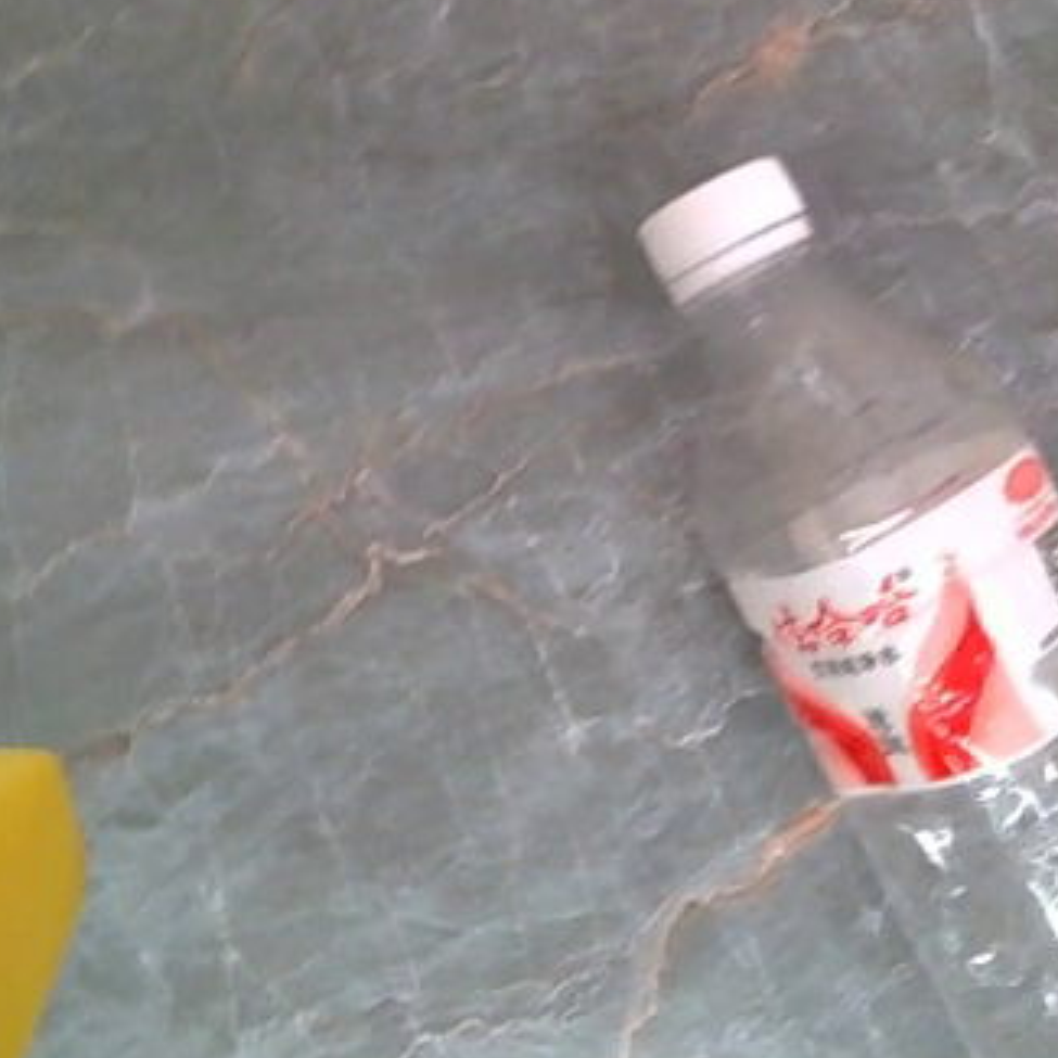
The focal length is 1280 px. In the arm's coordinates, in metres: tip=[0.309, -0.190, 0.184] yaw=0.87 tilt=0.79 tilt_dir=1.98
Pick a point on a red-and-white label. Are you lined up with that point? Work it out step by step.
Red-and-white label: pixel (900, 646)
Where the gripper would land, going straight down: (362, 716)
Offset right in the image ≈ 0.085 m
Offset up in the image ≈ 0.013 m
Image right, in the arm's axes = (cos(yaw), sin(yaw)) = (cos(0.87), sin(0.87)) = (0.645, 0.764)
Image up, in the arm's axes = (-sin(yaw), cos(yaw)) = (-0.764, 0.645)
Move = offset right × image right + offset up × image up = 0.085 × (0.645, 0.764) + 0.013 × (-0.764, 0.645) = (0.045, 0.073) m
Target = tip + move = (0.309, -0.190) + (0.045, 0.073) = (0.354, -0.117) m
Distance to move = √(0.045² + 0.073²) = 0.086 m
Lined up (within 0.02 m)? 0.086 ≥ 0.02, so no
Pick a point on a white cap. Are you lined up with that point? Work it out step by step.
White cap: pixel (743, 216)
Where the gripper would land, going straight down: (362, 716)
Offset right in the image ≈ 0.060 m
Offset up in the image ≈ 0.093 m
Image right, in the arm's axes = (cos(yaw), sin(yaw)) = (cos(0.87), sin(0.87)) = (0.645, 0.764)
Image up, in the arm's axes = (-sin(yaw), cos(yaw)) = (-0.764, 0.645)
Move = offset right × image right + offset up × image up = 0.060 × (0.645, 0.764) + 0.093 × (-0.764, 0.645) = (-0.032, 0.106) m
Target = tip + move = (0.309, -0.190) + (-0.032, 0.106) = (0.277, -0.084) m
Distance to move = √((-0.032)² + 0.106²) = 0.111 m
Lined up (within 0.02 m)? 0.111 ≥ 0.02, so no
